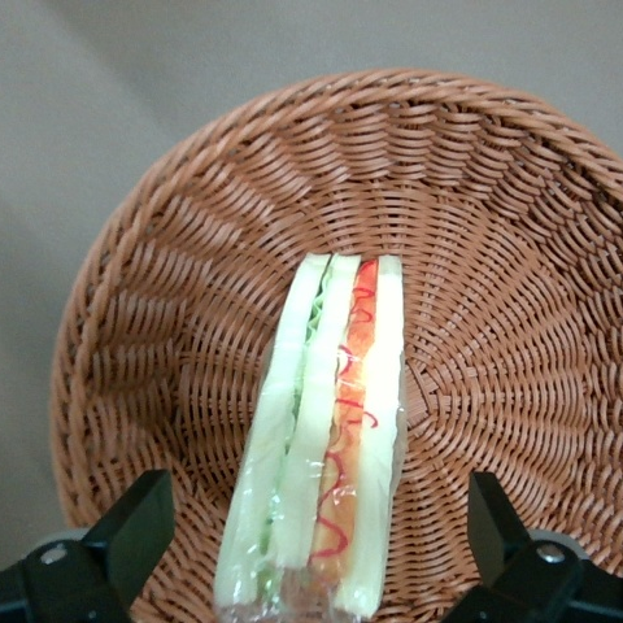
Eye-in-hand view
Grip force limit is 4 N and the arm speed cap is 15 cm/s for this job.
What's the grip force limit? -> 4 N
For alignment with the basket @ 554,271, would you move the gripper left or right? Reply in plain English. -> Measured against the claw, the basket @ 554,271 lies right.
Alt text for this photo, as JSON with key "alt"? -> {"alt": "A plastic-wrapped toy-like sandwich with a red squiggle lies in a round wicker basket, with black gripper fingers at the bottom edge."}
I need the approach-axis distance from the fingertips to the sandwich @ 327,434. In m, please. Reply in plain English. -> Along the tool axis, the sandwich @ 327,434 sits beyond the tool tip by 0.009 meters.
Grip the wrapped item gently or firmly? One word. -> Gently
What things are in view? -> A wrapped sandwich-like item, a round wicker basket, a grey surface and two black gripper fingers are in view.
